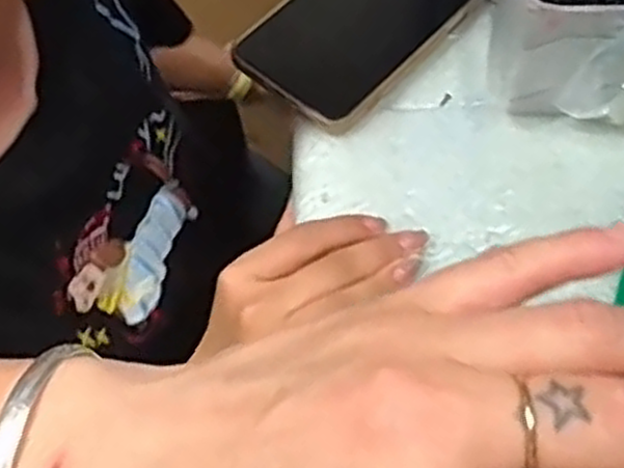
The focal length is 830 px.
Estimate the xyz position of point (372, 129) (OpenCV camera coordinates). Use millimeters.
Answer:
(30, -52, 409)

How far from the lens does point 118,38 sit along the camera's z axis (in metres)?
0.528

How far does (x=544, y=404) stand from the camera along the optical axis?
15.3 centimetres

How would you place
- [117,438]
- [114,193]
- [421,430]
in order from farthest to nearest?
1. [114,193]
2. [117,438]
3. [421,430]

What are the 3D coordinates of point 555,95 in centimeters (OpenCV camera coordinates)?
(11.8, -6.7, 39.0)

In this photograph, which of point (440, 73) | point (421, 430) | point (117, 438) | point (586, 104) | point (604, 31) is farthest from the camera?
point (440, 73)

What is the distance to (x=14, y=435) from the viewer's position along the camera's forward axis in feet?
0.611

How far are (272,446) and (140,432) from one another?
1.38 inches

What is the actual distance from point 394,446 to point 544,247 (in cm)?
6.4

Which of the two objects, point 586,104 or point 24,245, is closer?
point 586,104

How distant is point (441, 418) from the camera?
15.0 centimetres

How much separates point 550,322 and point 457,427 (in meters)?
0.031

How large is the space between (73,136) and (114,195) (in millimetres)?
49

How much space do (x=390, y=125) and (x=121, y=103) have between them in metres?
0.194

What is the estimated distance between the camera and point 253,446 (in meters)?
0.164

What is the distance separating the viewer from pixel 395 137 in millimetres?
408

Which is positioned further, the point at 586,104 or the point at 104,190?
the point at 104,190

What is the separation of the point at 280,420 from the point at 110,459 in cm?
4.2

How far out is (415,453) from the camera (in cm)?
14.7

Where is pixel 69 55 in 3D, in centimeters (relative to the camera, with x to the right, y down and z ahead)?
(-14.2, -10.5, 49.0)

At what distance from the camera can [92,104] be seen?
0.503 meters

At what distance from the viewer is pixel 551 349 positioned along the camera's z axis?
0.529ft

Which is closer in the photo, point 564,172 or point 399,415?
point 399,415
